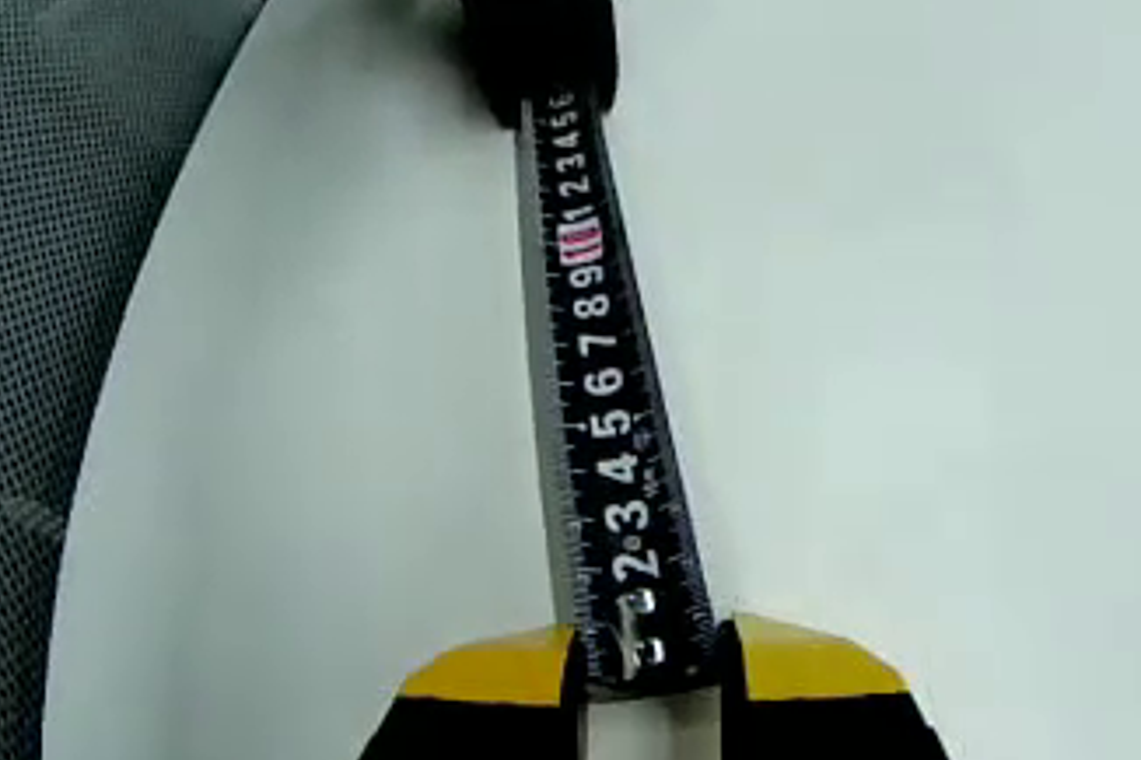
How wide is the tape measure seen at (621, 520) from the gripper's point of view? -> 0.026 m.
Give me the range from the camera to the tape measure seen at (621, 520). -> 0.132 m.
